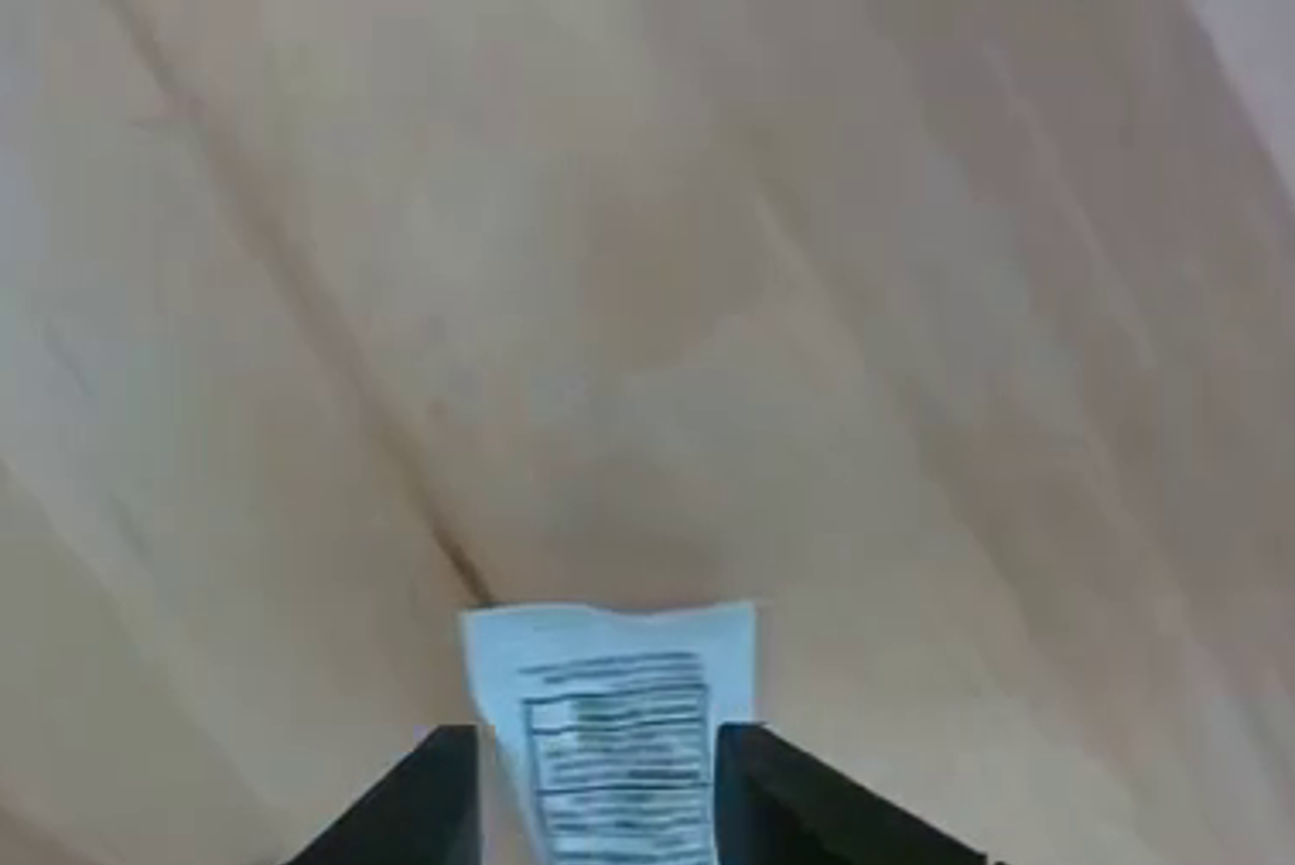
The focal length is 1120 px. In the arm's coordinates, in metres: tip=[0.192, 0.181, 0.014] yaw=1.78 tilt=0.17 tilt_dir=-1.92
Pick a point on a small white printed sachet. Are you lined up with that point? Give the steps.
Small white printed sachet: pixel (613, 818)
Where the gripper would land: (638, 706)
Error right in the image ≈ -0.002 m
Error up in the image ≈ -0.014 m
Image right, in the arm's axes = (cos(yaw), sin(yaw)) = (cos(1.78), sin(1.78)) = (-0.208, 0.978)
Image up, in the arm's axes = (-sin(yaw), cos(yaw)) = (-0.978, -0.208)
Move = error right · image right + error up · image up = -0.002 · (-0.208, 0.978) + (-0.014) · (-0.978, -0.208) = (0.014, 0.001) m
New position = tip + move = (0.192, 0.181) + (0.014, 0.001) = (0.206, 0.182) m
Distance to move = √(0.014² + 0.001²) = 0.014 m
Lined up (within 0.02 m)? 0.014 < 0.02, so yes
